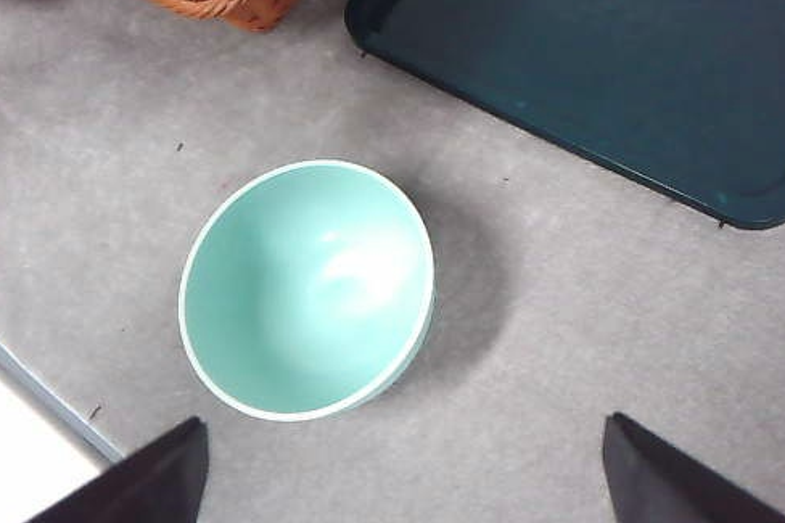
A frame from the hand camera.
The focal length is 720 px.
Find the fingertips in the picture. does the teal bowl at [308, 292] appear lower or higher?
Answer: In the picture, the teal bowl at [308, 292] appears higher than the fingertips.
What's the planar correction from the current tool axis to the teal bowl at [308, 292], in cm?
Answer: The in-plane displacement from the gripper axis to the teal bowl at [308, 292] amounts to 5.1 cm to the left and 7.6 cm down.
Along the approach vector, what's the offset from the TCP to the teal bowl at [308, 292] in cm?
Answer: Approximately 23.9 cm.
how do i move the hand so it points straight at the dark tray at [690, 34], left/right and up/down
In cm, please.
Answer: Needs 14.2 cm to the right and 4.8 cm up to point at the dark tray.
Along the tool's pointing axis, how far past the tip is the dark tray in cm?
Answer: 27.7 cm along the approach axis.
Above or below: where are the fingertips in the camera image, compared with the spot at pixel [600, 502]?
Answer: In the camera image, the fingertips are above the spot at pixel [600, 502].
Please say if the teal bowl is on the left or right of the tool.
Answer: My answer: left.
